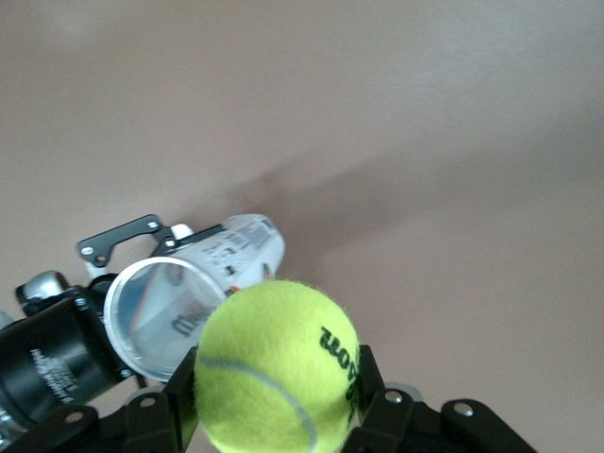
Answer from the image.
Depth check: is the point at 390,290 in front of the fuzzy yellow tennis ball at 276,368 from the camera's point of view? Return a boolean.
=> false
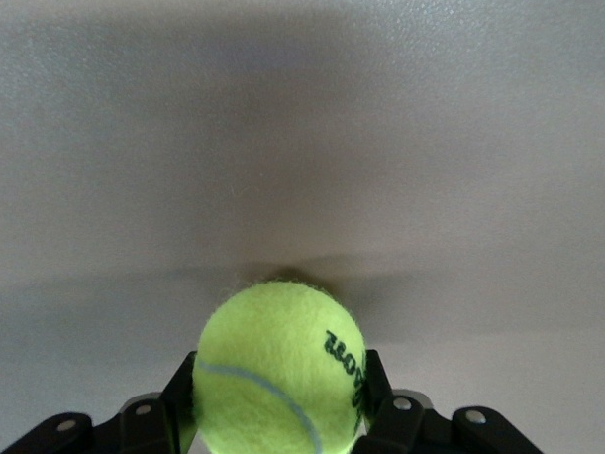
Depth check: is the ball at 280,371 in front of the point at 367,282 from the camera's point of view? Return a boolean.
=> true
